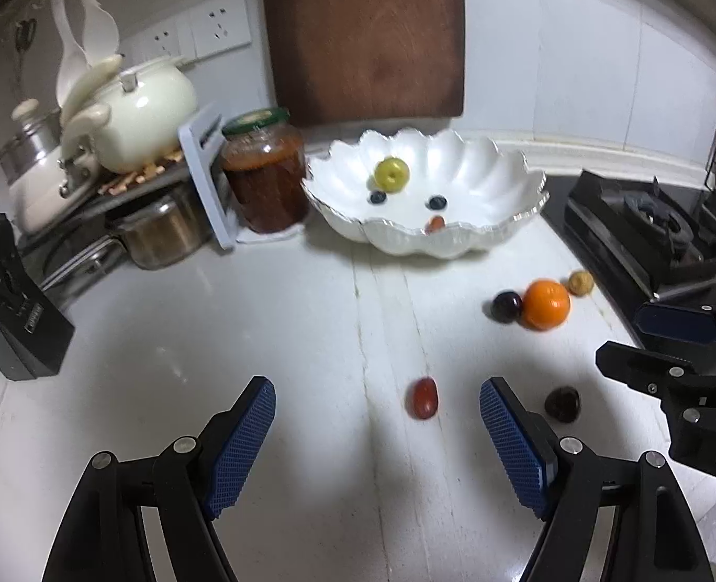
Operator: How much is the distance from the green fruit located at (391, 174) to the wooden cutting board located at (365, 29)?
Robot: About 21.1 cm.
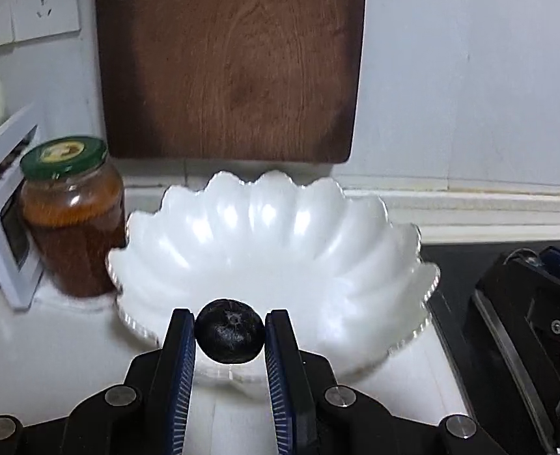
Operator: How much is the distance from the small dark round fruit located at (229, 332) to the white scalloped bowl located at (273, 233)?
Robot: About 33.4 cm.
